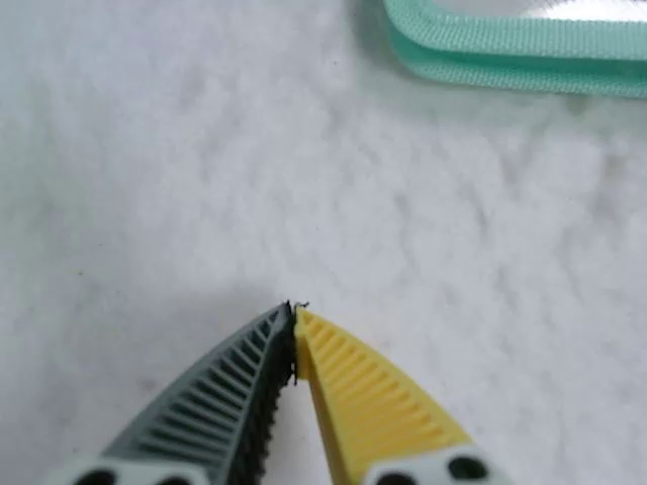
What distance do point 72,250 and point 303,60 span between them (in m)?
0.105

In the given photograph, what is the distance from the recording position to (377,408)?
99 mm

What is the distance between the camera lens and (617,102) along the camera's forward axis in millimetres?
147

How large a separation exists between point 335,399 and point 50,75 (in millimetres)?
155

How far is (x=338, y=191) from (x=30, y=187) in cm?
11.0

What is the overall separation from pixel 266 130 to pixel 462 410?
11.1 cm

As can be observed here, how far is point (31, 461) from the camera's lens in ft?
0.507

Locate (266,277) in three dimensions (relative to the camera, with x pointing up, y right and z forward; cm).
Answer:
(-1.3, -1.5, 15.3)

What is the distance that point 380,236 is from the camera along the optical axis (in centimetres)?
15.1

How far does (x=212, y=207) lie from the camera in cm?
16.0

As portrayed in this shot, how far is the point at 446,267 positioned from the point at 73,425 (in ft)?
0.441

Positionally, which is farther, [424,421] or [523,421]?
[523,421]

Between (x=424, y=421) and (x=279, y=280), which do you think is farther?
(x=279, y=280)

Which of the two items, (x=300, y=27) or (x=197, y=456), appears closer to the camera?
(x=197, y=456)

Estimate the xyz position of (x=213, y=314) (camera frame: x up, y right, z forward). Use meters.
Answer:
(-0.026, -0.033, 0.154)

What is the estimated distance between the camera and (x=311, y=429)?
5.76 inches

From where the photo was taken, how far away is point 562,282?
0.469 feet

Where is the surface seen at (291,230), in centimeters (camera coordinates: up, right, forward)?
(0.2, -0.7, 15.4)

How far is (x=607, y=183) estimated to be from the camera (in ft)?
0.478

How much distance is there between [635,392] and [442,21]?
0.420 ft

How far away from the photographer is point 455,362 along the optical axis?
147 mm
